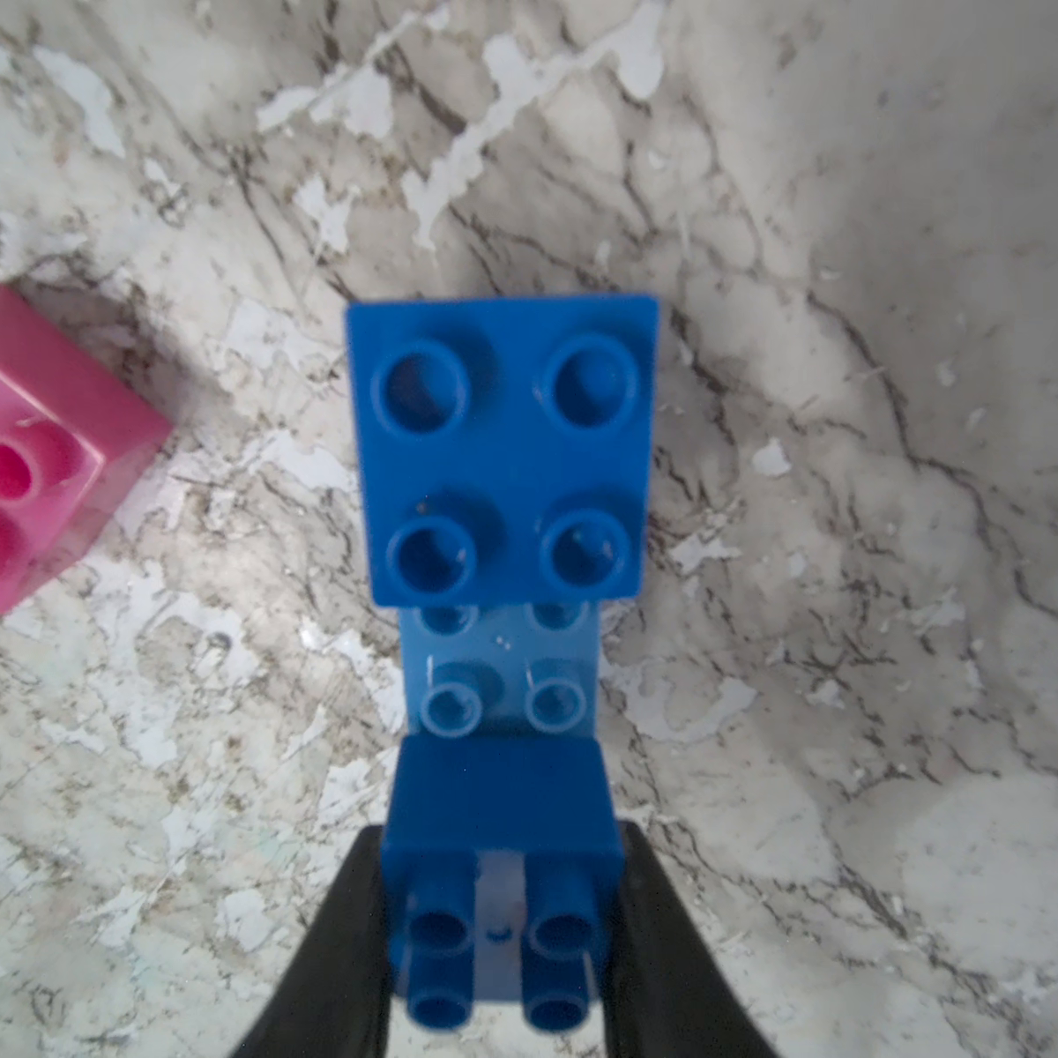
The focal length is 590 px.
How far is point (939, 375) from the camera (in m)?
0.101
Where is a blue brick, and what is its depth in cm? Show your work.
Position in the image: (499, 853)
Edges: (384, 880), (616, 886)
Size in the image = √((616 - 384)² + (886 - 880)²) = 232 px
Real size ≈ 2.9 cm
Depth = focal length × real size / size in the image = 590 × 2.9 / 232 = 7.4 cm
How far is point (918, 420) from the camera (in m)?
0.103
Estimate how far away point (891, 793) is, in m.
0.131
